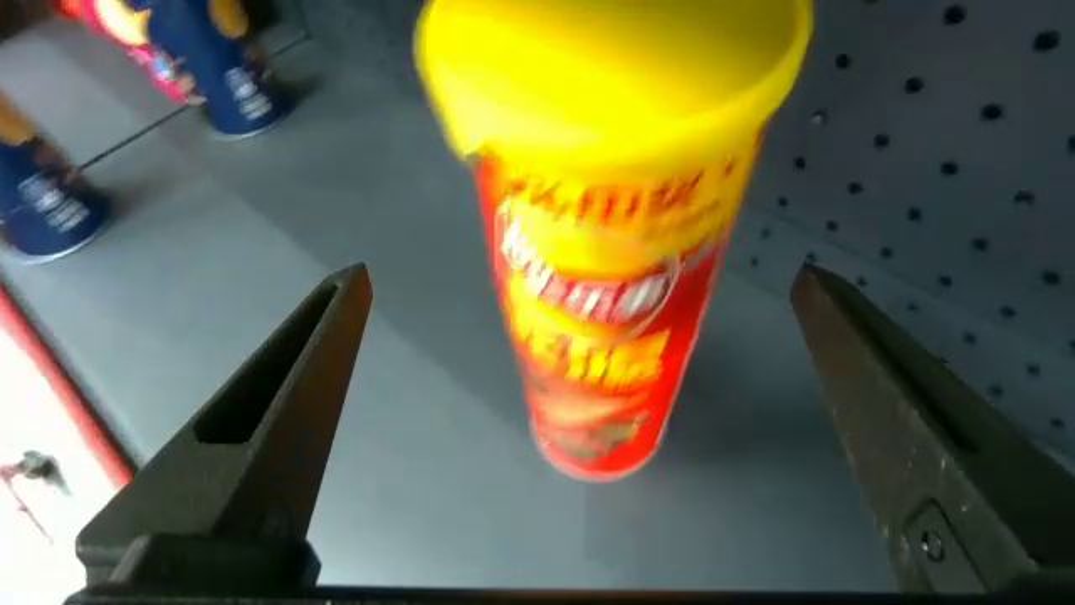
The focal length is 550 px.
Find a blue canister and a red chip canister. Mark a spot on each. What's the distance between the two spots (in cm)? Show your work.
Blue canister: at (195, 27), depth ≈ 33.8 cm
Red chip canister: at (607, 98), depth ≈ 9.2 cm
Offset in the image plane ≈ 26.4 cm
Depth offset = 33.8 − 9.2 = 24.6 cm
Distance = √(offset in the image plane² + depth offset²) = √(26.4² + 24.6²) = 36.1 cm
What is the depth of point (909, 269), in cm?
24.8
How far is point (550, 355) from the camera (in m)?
0.15
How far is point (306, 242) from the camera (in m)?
0.35
